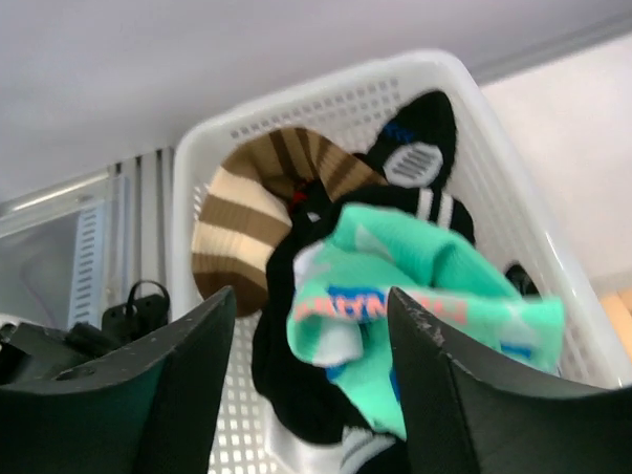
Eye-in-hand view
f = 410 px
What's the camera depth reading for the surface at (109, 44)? 418 mm
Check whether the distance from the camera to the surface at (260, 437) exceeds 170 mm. Yep
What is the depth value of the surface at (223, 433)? 281 mm
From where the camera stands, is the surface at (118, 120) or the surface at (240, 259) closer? The surface at (240, 259)
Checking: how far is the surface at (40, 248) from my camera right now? 514 mm
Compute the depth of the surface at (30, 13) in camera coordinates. 380 mm
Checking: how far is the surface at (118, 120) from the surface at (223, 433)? 391 mm
